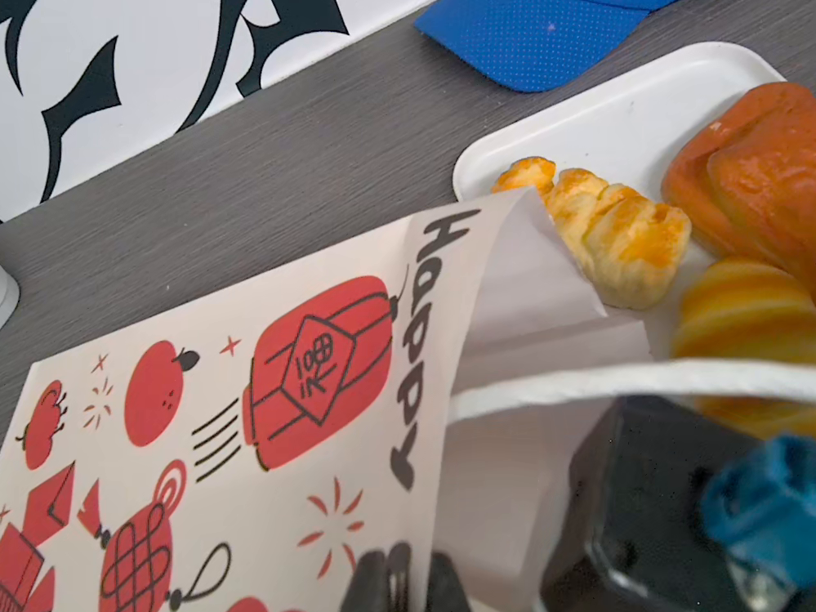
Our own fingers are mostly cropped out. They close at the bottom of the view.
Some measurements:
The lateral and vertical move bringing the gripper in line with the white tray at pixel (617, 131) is 15.5 centimeters right and 0.1 centimeters up.
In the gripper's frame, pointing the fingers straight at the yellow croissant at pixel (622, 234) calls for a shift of 12.0 centimeters right and 2.4 centimeters down.
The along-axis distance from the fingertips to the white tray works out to 31.7 centimeters.
